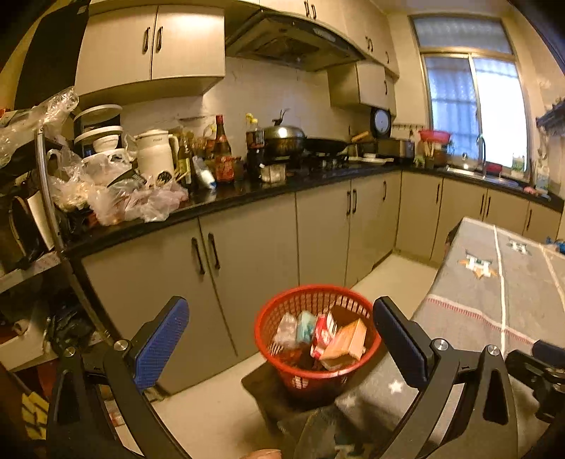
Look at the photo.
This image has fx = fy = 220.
The real-world distance between point 400,266 and point 184,110 is approximately 1860mm.
The camera's distance to point 132,324 comes out to 545mm.
Given point 277,73 and point 185,65, the farther one from the lens is point 277,73.
